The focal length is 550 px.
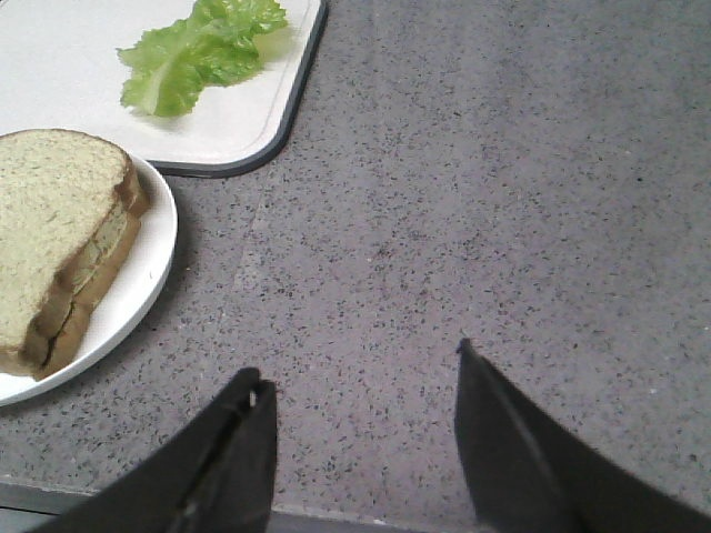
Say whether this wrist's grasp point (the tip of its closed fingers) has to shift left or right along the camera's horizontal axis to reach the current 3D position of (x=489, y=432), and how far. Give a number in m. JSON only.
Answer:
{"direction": "right", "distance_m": 0.019}

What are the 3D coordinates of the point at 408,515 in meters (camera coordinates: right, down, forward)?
(0.024, 0.112, 0.236)

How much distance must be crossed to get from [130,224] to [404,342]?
17.5cm

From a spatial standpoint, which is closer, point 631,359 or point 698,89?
point 631,359

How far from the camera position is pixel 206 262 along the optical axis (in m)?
0.323

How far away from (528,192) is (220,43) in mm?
252

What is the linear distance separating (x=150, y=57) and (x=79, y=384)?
25.4 centimetres

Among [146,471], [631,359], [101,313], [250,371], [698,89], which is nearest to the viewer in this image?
[146,471]

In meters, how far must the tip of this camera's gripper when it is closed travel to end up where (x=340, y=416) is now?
0.154

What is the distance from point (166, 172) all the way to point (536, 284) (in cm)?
24.6

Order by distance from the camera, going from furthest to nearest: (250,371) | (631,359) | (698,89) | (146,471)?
1. (698,89)
2. (631,359)
3. (250,371)
4. (146,471)

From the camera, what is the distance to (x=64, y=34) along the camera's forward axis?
1.544 feet

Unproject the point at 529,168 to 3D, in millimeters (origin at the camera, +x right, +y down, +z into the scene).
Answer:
(115, -55, 356)

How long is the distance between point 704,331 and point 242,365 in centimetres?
23.6

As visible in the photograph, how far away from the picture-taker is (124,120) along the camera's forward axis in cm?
39.8

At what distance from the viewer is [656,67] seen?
1.351 feet

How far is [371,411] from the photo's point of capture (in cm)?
26.4

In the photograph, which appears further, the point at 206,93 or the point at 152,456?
the point at 206,93

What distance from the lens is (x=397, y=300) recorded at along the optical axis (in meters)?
0.301

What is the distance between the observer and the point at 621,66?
41.5cm

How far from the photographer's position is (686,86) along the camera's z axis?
1.304 feet

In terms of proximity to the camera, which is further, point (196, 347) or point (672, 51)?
point (672, 51)

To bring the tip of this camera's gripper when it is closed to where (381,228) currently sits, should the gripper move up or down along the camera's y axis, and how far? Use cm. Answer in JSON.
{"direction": "up", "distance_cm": 4.7}

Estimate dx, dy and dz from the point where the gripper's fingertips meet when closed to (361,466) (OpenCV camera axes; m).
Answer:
(0.001, 0.065, 0.133)

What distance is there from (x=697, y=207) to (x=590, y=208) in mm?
62

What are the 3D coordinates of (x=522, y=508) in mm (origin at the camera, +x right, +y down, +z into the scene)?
(20, 30, 66)

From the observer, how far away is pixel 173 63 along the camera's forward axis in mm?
403
